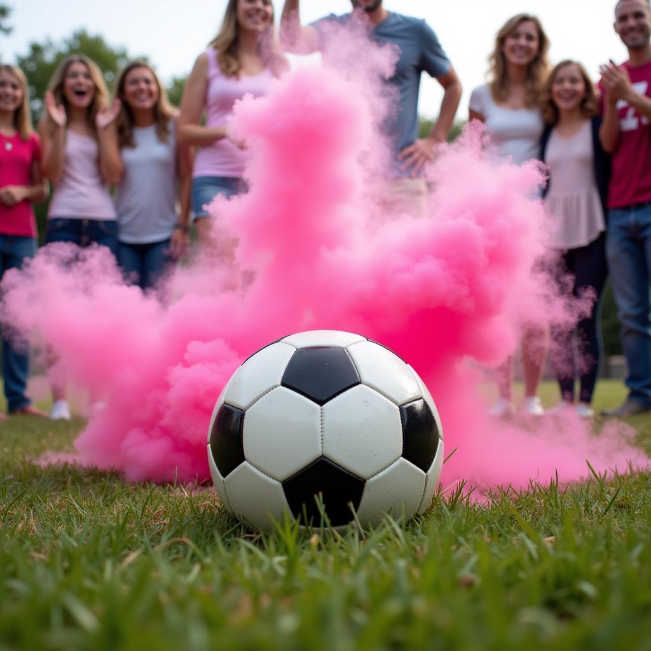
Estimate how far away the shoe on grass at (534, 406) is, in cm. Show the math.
Endpoints: (522, 408), (543, 408)
Real span ≈ 15.7 cm
Span in the image = 543 - 522 = 21 px
Focal length ≈ 650 px
Depth = focal length × real span / span in the image = 650 × 15.7 / 21 = 486.0 cm
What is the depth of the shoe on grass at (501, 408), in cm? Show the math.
Endpoints: (489, 410), (513, 410)
Real span ≈ 18.9 cm
Span in the image = 513 - 489 = 24 px
Depth = focal length × real span / span in the image = 650 × 18.9 / 24 = 511.9 cm
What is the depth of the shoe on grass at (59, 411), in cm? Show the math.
Endpoints: (49, 415), (71, 415)
Real span ≈ 18.0 cm
Span in the image = 71 - 49 = 22 px
Depth = focal length × real span / span in the image = 650 × 18.0 / 22 = 531.8 cm
